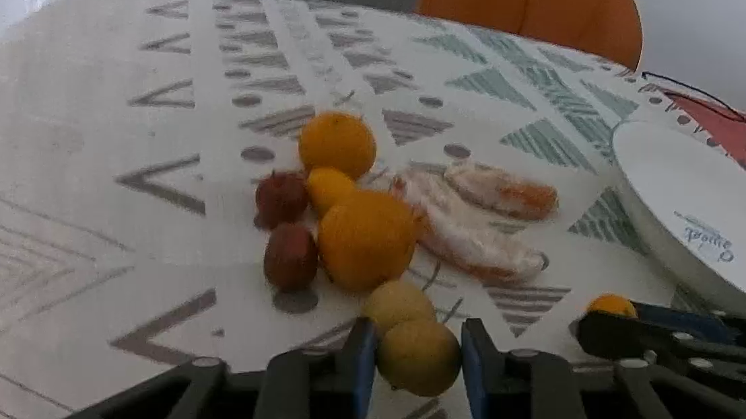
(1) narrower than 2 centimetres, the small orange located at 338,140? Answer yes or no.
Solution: no
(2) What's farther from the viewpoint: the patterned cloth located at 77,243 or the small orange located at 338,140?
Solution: small orange
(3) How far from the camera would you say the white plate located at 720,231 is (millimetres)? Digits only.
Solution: 343
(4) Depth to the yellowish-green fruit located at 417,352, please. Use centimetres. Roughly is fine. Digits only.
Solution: 13
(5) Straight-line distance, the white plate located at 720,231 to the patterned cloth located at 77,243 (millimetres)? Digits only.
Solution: 414
